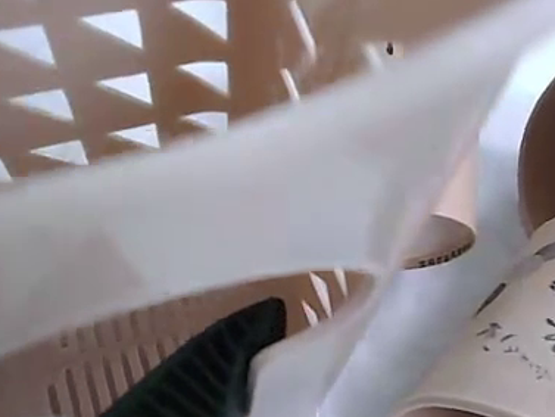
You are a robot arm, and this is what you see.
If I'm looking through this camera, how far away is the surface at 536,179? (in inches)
Approximately 9.5 in.

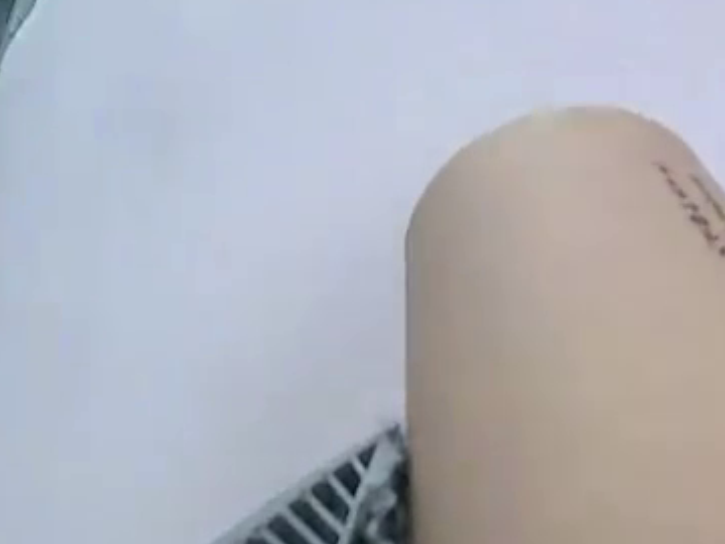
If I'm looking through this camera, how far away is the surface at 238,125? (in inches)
Approximately 17.1 in.

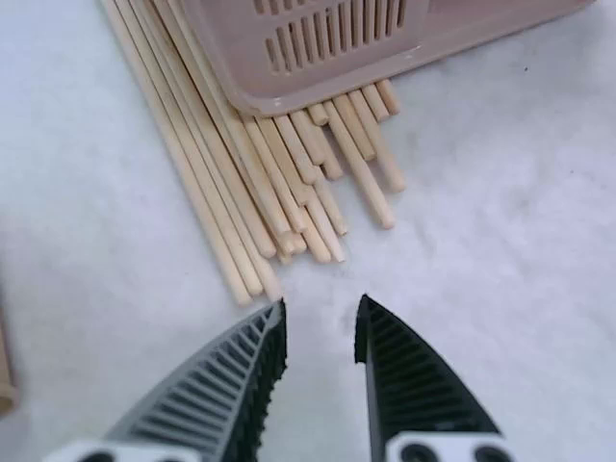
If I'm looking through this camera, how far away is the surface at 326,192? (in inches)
Approximately 6.0 in.

